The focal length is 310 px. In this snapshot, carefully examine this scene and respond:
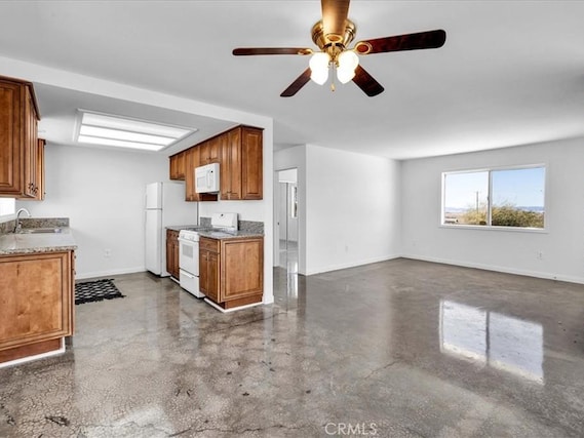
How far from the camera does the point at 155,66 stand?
2622 millimetres

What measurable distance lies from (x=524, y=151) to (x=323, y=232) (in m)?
3.96

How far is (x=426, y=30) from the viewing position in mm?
2111

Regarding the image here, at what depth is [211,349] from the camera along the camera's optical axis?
2.79 metres

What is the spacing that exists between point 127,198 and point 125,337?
11.7 ft

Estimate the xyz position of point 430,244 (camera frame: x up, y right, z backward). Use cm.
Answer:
(-59, 320, -730)

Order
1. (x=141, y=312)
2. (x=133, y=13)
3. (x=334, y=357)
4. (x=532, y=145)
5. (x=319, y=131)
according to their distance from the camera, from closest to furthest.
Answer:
(x=133, y=13) → (x=334, y=357) → (x=141, y=312) → (x=319, y=131) → (x=532, y=145)

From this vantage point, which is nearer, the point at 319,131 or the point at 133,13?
the point at 133,13

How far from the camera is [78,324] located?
131 inches

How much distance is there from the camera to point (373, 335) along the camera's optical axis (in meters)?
3.14

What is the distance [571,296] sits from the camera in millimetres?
4494

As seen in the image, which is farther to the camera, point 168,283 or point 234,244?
point 168,283

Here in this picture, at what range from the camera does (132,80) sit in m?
2.91

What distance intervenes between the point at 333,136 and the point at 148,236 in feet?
12.5

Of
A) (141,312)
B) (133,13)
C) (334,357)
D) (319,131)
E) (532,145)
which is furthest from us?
(532,145)

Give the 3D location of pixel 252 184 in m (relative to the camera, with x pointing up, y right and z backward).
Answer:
(0.45, -0.51, -4.07)

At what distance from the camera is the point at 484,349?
2876mm

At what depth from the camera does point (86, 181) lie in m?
5.44

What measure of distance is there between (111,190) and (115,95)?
10.6ft

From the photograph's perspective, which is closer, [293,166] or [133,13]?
[133,13]

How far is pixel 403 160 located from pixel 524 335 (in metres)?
5.30

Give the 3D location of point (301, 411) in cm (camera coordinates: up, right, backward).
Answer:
(-120, 6, -195)

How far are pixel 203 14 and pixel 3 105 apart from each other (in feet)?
6.19
